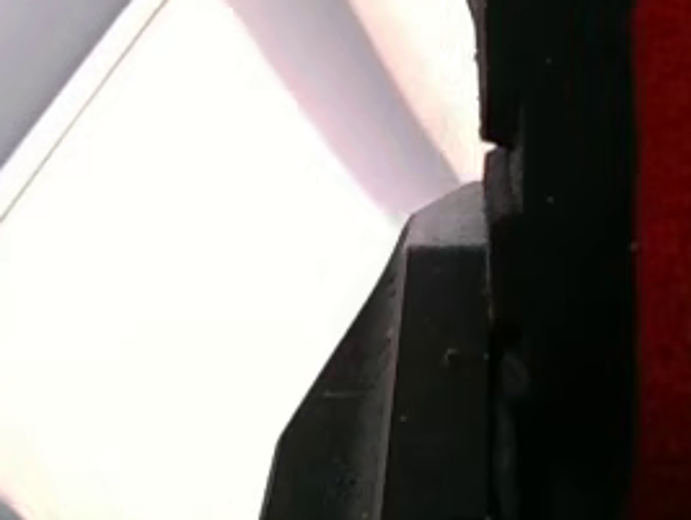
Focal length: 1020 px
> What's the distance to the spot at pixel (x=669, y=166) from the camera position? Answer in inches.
I'd say 2.4 inches.
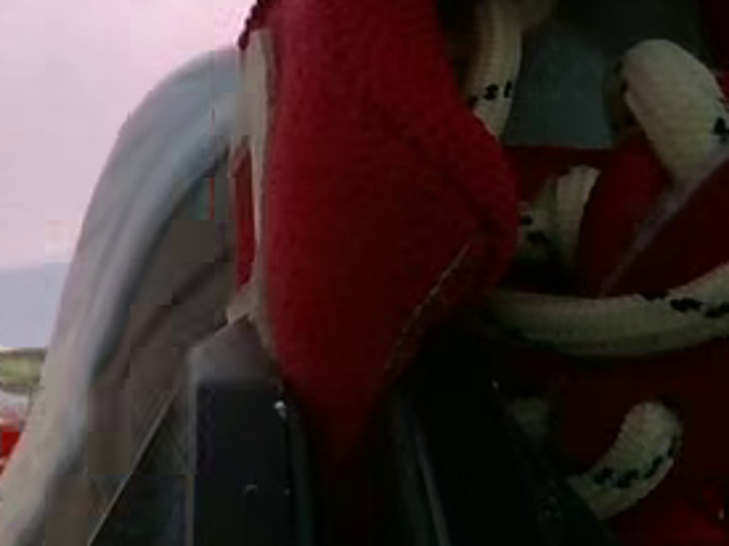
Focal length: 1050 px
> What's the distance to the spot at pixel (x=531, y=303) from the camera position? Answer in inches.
I'd say 3.4 inches.
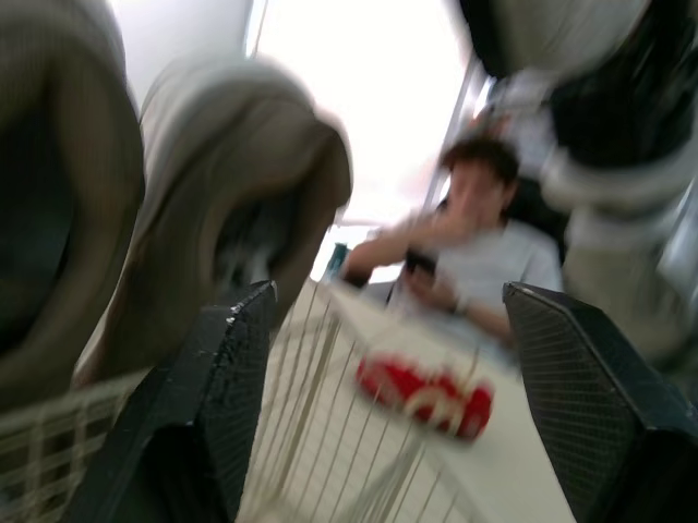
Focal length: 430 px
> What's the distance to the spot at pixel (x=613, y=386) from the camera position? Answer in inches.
I'd say 2.4 inches.
